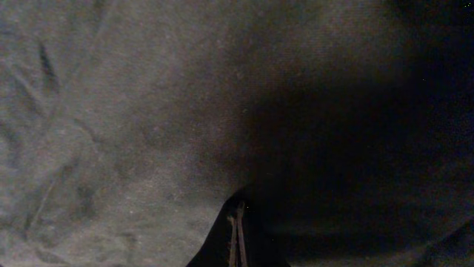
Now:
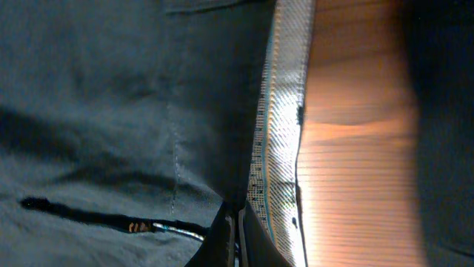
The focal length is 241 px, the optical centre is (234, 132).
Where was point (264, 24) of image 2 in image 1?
out of view
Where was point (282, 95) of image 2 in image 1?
out of view
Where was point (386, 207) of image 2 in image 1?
out of view
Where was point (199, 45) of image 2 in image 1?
out of view
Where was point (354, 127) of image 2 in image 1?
out of view
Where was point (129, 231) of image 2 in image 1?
out of view
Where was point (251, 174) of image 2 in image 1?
out of view
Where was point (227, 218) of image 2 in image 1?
on the gripper
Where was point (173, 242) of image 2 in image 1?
out of view
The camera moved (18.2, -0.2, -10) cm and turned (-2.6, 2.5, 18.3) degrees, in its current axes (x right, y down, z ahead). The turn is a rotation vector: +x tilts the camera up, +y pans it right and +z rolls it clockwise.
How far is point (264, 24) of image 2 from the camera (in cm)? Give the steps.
Same point in image 1: out of view, so can't triangulate
Depth by eye ≈ 13.3 cm
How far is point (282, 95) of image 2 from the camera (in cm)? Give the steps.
Same point in image 1: out of view, so can't triangulate
Depth by eye ≈ 14.2 cm
